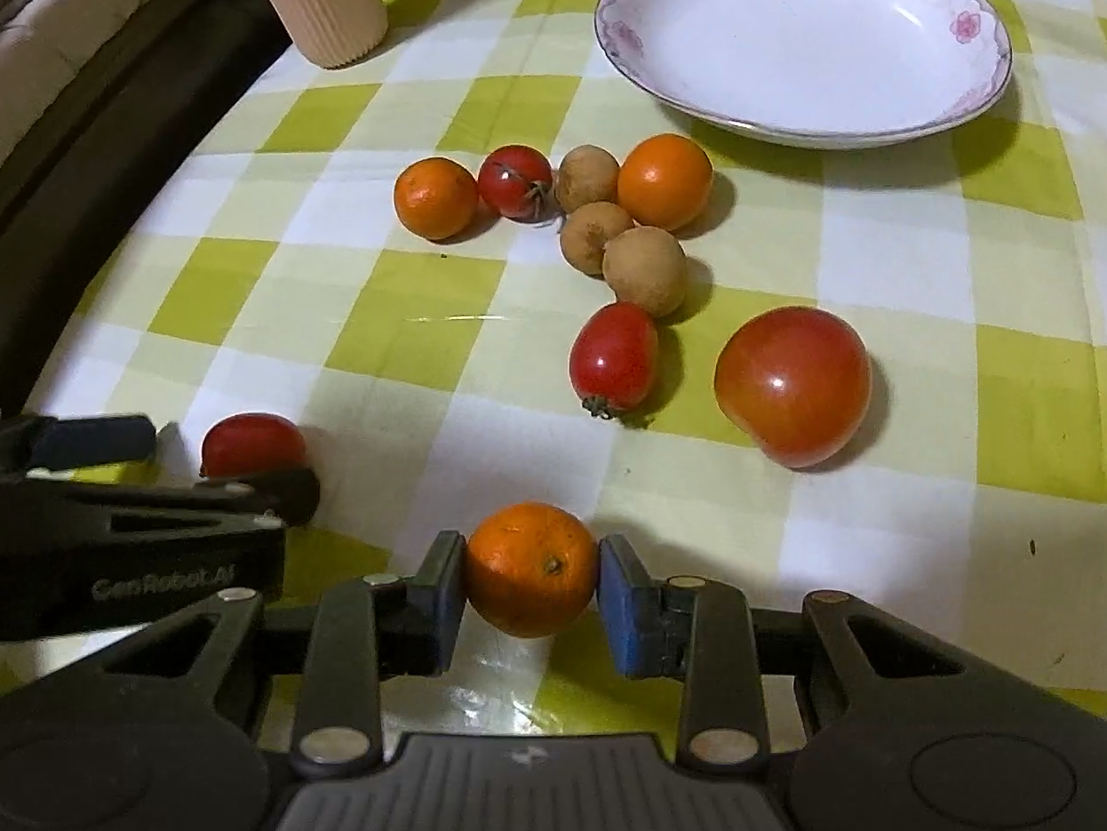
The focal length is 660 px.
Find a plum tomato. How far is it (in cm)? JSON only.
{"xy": [614, 357], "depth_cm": 18.6}
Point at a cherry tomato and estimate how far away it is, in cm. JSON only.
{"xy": [516, 182], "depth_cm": 23.1}
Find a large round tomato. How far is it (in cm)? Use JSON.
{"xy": [794, 387], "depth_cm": 15.5}
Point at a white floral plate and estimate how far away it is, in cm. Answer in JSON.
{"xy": [803, 37], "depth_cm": 25.0}
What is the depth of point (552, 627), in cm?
12.9
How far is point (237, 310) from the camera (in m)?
0.260
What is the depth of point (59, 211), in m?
0.284
